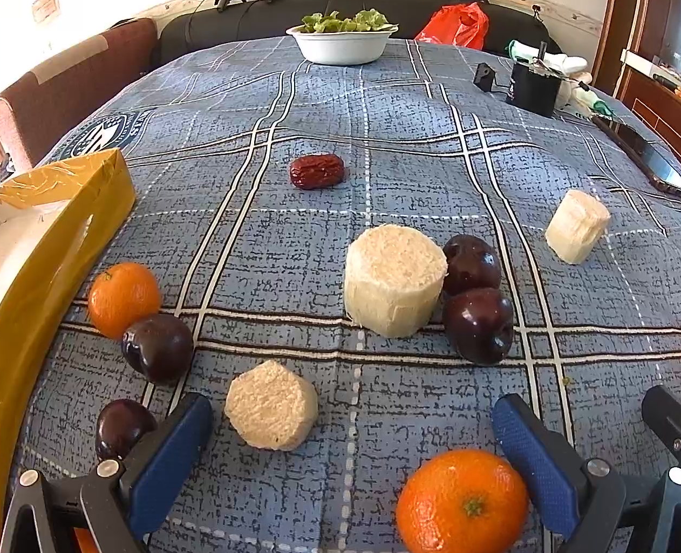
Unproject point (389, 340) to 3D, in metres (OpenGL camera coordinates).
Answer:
(0.019, -0.025, -0.127)

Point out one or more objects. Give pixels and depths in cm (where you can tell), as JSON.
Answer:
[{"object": "tangerine", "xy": [462, 509], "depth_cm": 6.4}, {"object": "red date", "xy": [316, 171], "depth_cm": 18.0}, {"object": "yellow open box", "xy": [5, 281]}]

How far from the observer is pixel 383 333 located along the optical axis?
12.7 centimetres

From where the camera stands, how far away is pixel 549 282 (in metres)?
0.143

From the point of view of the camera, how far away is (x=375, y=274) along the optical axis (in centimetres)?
11.2

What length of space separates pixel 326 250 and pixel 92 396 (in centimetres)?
13.2

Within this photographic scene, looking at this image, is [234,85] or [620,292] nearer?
[620,292]

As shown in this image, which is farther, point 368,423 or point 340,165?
point 340,165

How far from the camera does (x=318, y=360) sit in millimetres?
123

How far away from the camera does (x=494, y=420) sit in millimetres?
100

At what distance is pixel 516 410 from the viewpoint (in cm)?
8.7

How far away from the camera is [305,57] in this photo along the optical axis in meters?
0.391

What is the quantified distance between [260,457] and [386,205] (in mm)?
140

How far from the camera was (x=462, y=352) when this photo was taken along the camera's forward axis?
0.112 m

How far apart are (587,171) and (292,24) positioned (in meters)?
1.362

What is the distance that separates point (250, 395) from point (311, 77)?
0.297 m

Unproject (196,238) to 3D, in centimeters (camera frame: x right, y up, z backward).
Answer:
(-7.9, 2.2, -17.0)
